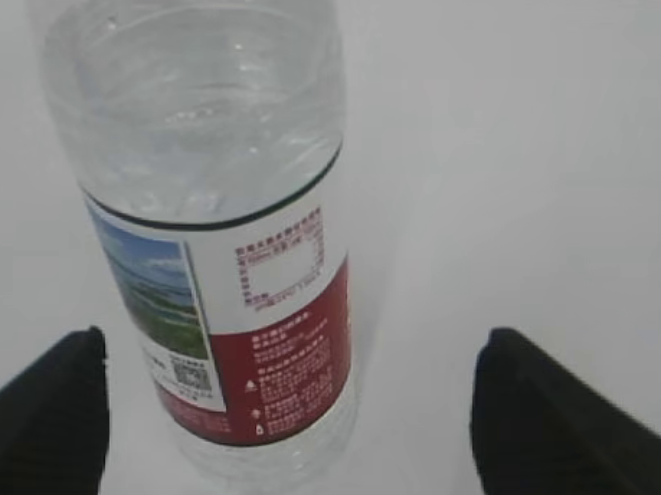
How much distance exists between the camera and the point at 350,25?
0.423 metres

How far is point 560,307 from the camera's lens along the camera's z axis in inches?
10.95

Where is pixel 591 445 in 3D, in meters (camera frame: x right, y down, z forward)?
(0.029, 0.022, 0.084)

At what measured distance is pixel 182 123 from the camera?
13.2 centimetres

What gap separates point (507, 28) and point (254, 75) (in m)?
0.313

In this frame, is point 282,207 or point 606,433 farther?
point 282,207

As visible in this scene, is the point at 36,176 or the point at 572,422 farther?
the point at 36,176

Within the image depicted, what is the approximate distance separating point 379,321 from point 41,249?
0.503ft

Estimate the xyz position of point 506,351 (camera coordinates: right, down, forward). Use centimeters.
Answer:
(2.6, 1.5, 10.7)

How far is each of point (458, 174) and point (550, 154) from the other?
4.5 cm

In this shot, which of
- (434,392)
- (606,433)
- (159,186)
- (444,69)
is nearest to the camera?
(606,433)

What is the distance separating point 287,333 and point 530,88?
0.253 meters

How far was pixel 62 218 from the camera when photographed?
12.66 inches

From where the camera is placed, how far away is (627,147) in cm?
33.8

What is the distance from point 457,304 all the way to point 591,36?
209 mm

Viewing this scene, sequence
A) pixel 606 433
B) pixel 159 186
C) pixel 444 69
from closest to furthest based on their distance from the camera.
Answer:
1. pixel 606 433
2. pixel 159 186
3. pixel 444 69

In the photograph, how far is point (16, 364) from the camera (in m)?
0.269

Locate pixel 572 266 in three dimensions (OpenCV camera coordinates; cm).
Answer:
(9.7, 0.7, 29.1)

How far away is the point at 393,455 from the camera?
24.0 cm

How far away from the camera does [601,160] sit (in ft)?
1.091

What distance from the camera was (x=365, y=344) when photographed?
0.270 metres

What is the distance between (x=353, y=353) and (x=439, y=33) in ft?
0.739
